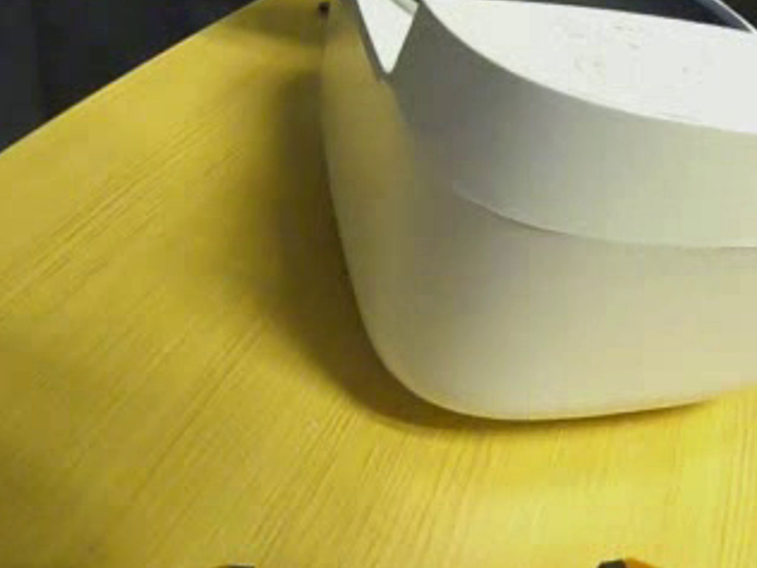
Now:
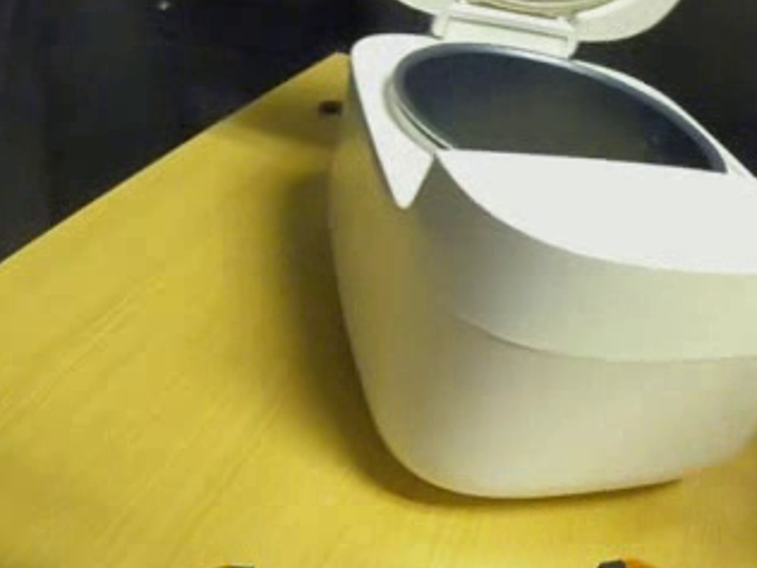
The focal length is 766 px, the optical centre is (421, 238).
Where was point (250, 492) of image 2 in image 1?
[228, 416]
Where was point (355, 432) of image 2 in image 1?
[349, 350]
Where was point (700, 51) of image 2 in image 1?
out of view
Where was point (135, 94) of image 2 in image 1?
[130, 15]
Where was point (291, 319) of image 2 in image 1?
[282, 227]
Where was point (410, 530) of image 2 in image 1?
[411, 459]
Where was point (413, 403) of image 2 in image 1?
[413, 313]
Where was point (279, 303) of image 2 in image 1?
[269, 209]
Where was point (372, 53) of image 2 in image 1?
out of view
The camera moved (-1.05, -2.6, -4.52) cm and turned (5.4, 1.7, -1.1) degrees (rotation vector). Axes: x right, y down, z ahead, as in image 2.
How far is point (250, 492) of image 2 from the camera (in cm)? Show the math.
Same point in image 1: (228, 416)
Lens distortion: too large to triangulate
Estimated depth: about 34.4 cm
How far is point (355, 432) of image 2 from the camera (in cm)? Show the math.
Same point in image 1: (349, 350)
Lens distortion: too large to triangulate
Estimated depth: about 39.5 cm
